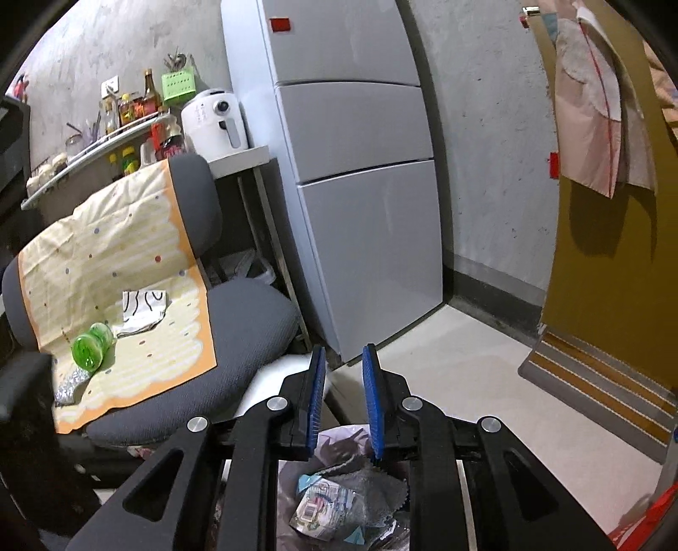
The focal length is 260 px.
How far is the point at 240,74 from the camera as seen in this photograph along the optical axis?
2.118 feet

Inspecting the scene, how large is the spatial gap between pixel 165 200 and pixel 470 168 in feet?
3.06

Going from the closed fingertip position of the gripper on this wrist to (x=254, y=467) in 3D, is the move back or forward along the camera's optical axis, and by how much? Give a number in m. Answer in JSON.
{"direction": "back", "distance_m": 0.079}

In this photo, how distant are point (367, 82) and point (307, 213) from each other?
1.417ft

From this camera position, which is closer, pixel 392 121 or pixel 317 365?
pixel 317 365

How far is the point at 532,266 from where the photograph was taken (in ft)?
2.32

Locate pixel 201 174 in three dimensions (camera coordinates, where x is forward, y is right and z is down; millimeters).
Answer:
(526, -342, -278)

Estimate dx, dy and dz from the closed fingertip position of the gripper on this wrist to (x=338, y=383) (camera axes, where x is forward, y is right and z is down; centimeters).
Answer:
(70.1, -1.0, 27.8)

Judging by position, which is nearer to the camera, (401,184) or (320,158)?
(320,158)

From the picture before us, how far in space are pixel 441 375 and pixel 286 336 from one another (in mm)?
611

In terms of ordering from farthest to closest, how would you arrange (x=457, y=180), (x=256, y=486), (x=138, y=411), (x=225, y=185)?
(x=225, y=185), (x=457, y=180), (x=138, y=411), (x=256, y=486)

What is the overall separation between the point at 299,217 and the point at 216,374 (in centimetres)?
52.1

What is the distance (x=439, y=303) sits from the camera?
1036 millimetres

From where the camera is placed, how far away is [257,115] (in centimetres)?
66.0

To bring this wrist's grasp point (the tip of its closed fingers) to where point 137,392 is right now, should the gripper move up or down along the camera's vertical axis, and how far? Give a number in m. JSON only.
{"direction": "down", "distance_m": 0.106}

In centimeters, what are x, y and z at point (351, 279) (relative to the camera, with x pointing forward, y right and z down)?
(76.2, 2.8, -2.7)

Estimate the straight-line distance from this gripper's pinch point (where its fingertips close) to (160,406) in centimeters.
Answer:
27.2

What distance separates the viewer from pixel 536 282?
70.9 cm

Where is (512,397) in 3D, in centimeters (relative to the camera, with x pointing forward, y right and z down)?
(60.1, 50.7, 32.2)

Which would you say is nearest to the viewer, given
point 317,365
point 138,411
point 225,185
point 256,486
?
point 256,486

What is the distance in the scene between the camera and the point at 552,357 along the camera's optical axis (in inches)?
25.46

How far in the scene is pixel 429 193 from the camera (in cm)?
81.3

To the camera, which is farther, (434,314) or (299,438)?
(434,314)

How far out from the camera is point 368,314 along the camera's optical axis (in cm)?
85.0

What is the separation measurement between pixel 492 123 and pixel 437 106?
22.8cm

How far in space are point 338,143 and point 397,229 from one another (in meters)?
0.33

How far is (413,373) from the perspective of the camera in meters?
0.79
